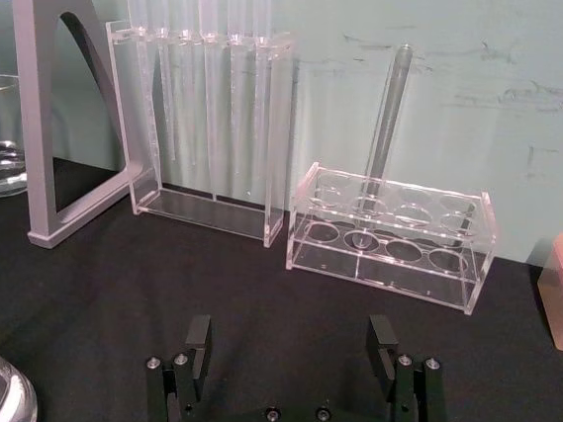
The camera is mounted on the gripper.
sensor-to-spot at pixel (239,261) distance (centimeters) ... 35
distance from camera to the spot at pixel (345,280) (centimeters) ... 34
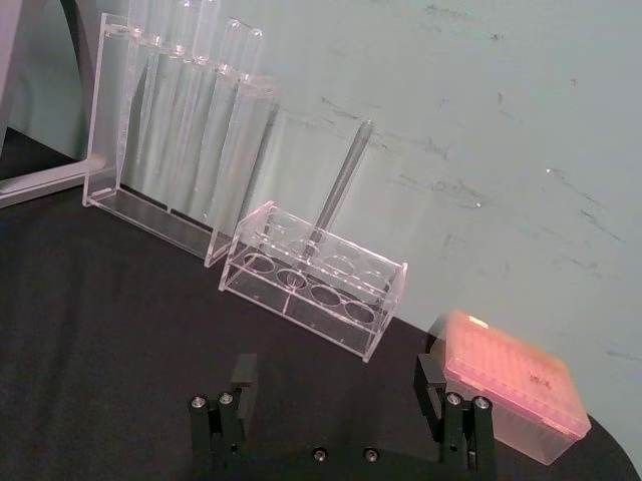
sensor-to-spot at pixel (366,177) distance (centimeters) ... 39
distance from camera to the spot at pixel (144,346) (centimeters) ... 29
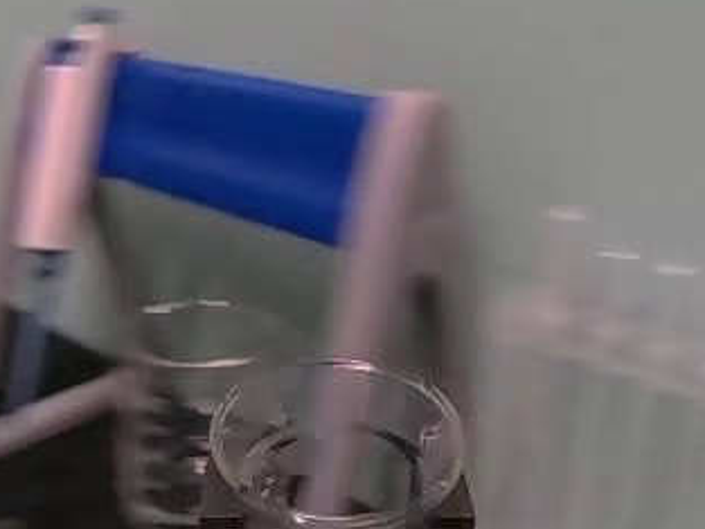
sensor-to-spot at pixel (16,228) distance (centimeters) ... 52
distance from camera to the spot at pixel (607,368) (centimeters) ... 38
